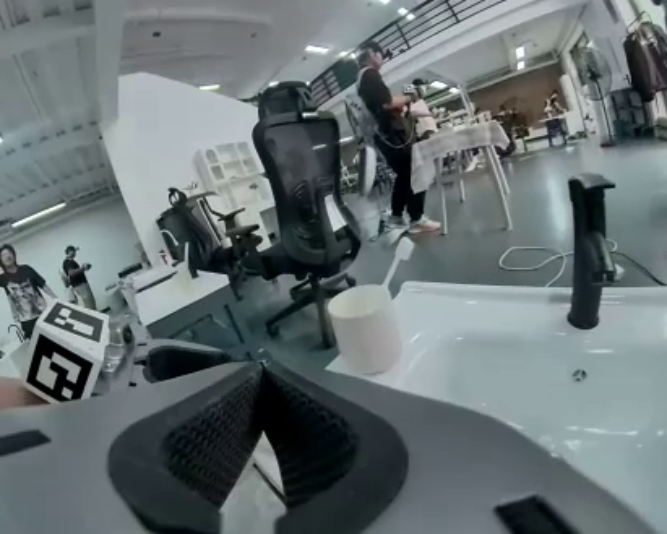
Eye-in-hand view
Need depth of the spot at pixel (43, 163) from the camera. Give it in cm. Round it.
166 centimeters

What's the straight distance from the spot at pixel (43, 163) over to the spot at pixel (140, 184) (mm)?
1786 millimeters

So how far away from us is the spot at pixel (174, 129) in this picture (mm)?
2699 millimeters

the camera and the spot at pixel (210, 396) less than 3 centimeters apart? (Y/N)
N

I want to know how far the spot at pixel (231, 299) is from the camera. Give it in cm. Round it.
101 centimeters

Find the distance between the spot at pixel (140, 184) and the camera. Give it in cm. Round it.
226 centimeters

